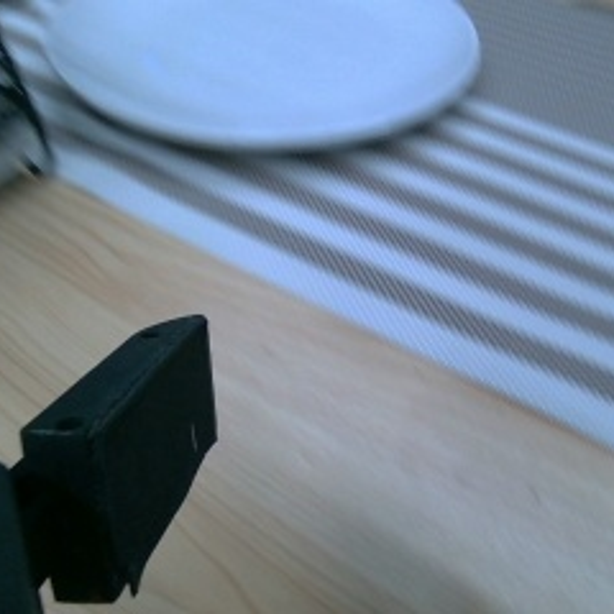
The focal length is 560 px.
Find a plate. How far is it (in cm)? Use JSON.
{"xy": [264, 49], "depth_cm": 28.9}
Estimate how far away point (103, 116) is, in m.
0.251
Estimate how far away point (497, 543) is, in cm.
15.2
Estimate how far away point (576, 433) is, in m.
0.174
